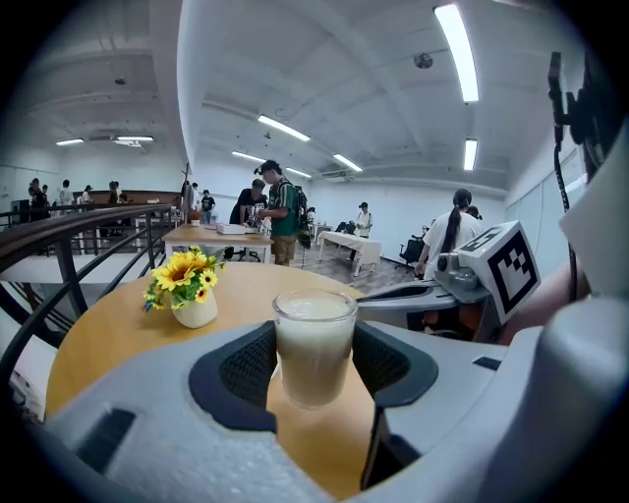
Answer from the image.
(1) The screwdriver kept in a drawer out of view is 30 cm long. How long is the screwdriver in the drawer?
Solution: The screwdriver is 30 cm long.
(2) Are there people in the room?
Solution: Yes, there are.
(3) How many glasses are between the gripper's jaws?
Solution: Just one.
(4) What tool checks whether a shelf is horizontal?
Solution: A spirit level.
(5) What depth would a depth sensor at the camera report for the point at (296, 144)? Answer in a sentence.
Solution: The point at (296, 144) has a depth from the camera of 4.41 m.
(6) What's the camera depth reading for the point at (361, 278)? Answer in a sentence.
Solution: Relative to the camera, the point at (361, 278) sits at a depth of 3.00 m.
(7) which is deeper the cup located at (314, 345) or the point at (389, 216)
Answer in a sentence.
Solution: Comparing the point at (389, 216) and the cup located at (314, 345), the more distant object is the point at (389, 216).
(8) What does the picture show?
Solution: A gripper holds a glass of pale liquid over a round wooden table with a small pot of yellow flowers, in a large white room with people in the background.
